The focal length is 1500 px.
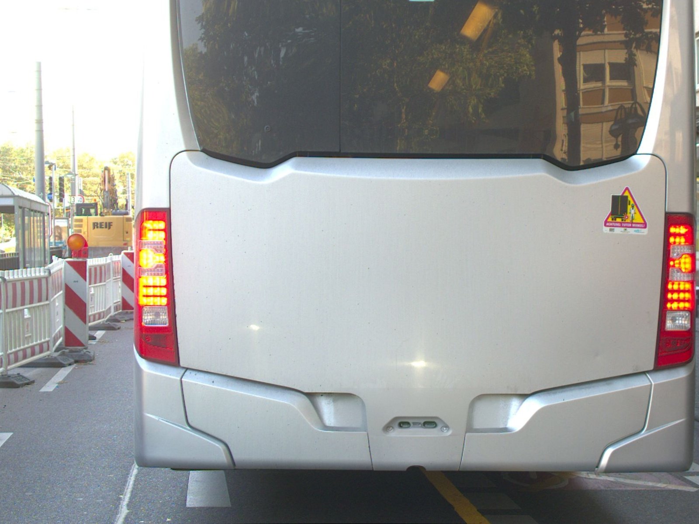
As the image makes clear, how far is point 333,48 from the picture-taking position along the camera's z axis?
6.47m

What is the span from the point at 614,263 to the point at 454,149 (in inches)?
33.7

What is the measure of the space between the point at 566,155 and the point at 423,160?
629 mm

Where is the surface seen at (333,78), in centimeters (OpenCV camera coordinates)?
(-7, -78, 642)

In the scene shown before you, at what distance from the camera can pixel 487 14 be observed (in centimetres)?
649

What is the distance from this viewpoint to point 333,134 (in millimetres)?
6451

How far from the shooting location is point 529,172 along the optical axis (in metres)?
6.45

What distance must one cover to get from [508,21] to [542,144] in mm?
546

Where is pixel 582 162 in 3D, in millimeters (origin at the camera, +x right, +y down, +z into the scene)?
(1011, -430, 6506)

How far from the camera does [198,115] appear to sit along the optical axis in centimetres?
651

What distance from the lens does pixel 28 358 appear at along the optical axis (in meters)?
15.0

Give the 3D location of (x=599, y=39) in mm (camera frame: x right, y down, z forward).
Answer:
(1079, -953, 6461)

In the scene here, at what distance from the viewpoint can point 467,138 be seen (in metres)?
6.49

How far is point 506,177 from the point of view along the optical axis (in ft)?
21.3

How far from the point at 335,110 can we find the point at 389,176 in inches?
14.3

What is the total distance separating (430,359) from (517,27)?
1.48 meters

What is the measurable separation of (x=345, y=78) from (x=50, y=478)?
386 cm

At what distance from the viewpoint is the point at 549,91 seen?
21.4 ft
